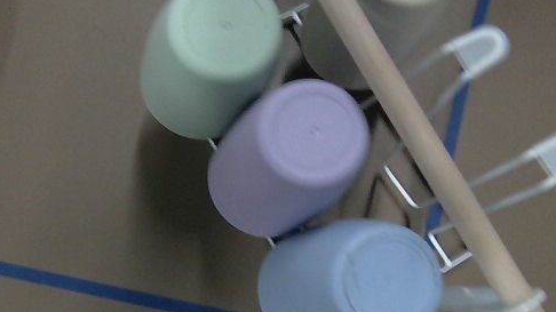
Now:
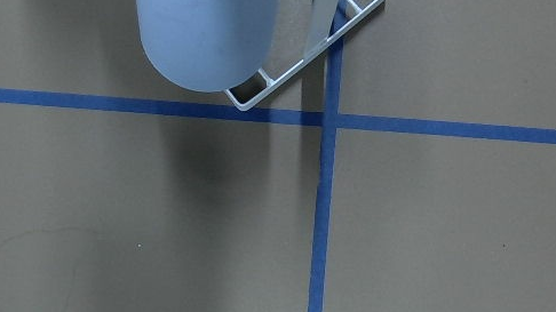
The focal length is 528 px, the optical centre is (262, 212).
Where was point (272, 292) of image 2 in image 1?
out of view
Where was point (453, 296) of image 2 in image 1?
out of view
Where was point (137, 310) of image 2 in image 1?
out of view
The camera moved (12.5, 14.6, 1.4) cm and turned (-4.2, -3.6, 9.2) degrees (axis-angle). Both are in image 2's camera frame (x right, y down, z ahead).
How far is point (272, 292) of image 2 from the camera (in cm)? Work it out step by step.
Match in image 1: out of view, so can't triangulate
Depth ≈ 36.8 cm
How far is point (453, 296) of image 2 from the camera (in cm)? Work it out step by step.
Match in image 1: out of view, so can't triangulate
Depth ≈ 36.6 cm
